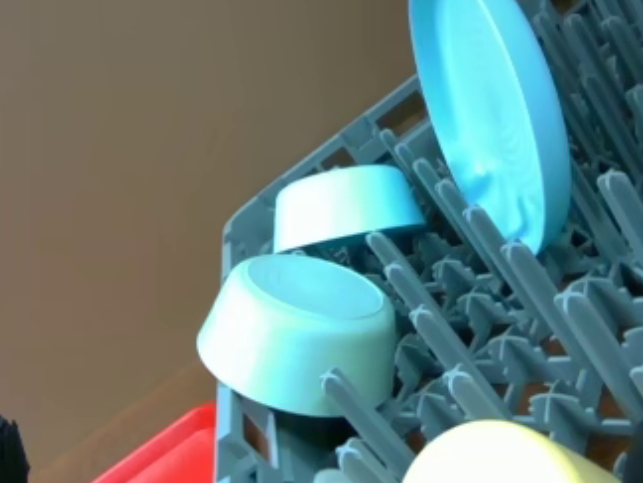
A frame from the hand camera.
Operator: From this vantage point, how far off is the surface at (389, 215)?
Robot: 44.3 cm
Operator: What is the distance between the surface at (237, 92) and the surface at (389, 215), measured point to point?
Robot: 21.1 cm
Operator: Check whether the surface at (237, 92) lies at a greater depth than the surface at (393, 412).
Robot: yes
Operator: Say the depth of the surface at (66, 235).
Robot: 59.7 cm
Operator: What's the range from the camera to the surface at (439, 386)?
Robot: 36.9 cm
